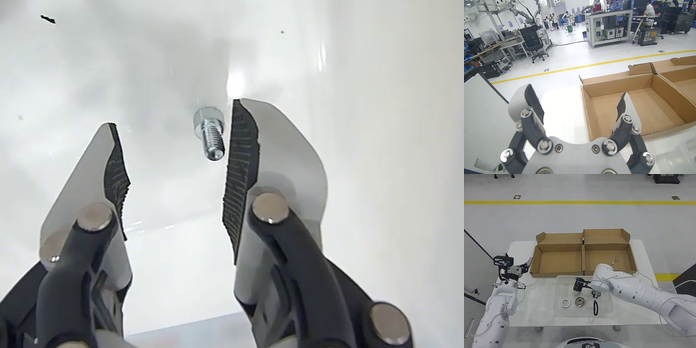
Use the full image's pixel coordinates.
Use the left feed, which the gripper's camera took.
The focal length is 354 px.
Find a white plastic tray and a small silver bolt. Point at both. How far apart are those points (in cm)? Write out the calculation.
White plastic tray: at (413, 50), depth ~ 13.2 cm
Small silver bolt: at (207, 134), depth ~ 13.8 cm
Difference across the image ~ 8.7 cm
Depth difference = 13.8 - 13.2 = 0.6 cm
Total distance = sqrt(difference across the image**2 + depth difference**2) = sqrt(8.7**2 + 0.6**2) = 8.7 cm
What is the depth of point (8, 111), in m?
0.134
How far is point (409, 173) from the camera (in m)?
0.182
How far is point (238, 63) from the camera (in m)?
0.129
